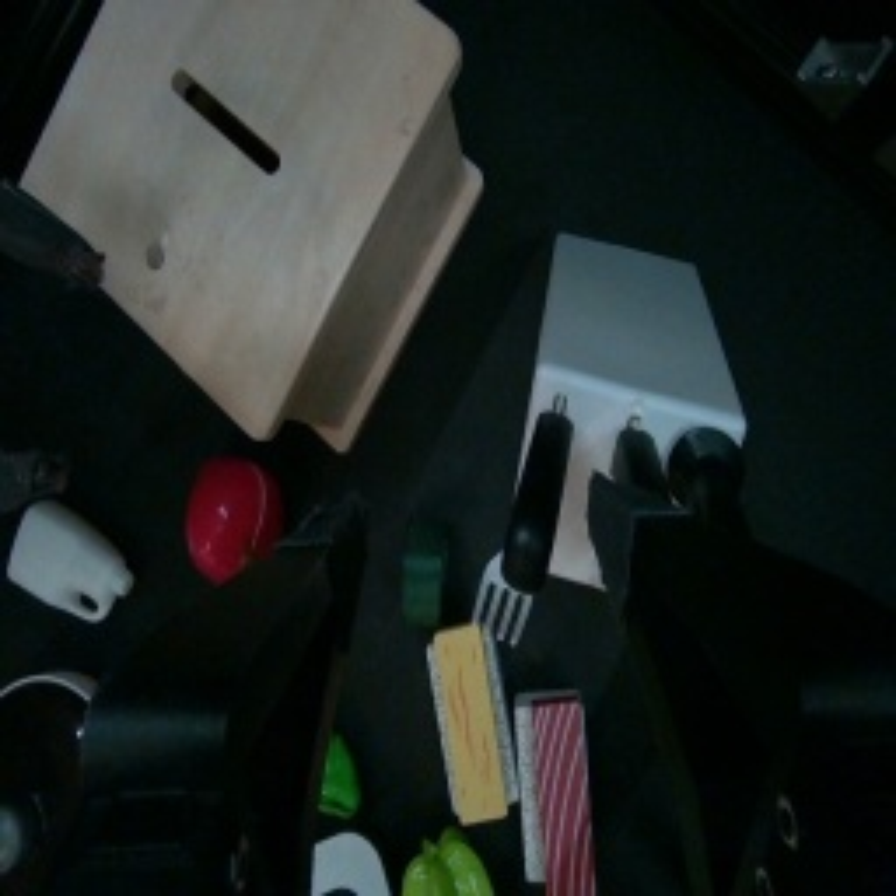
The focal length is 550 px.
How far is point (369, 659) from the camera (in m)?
0.318
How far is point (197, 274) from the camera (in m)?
0.228
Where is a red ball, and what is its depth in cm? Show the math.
Position in the image: (236, 512)
Opposite edges: (187, 521), (281, 521)
Size in the image = 281 - 187 = 94 px
Physical size ≈ 5.0 cm
Depth = focal length × physical size / size in the image = 550 × 5.0 / 94 = 29.3 cm
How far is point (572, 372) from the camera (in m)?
0.184
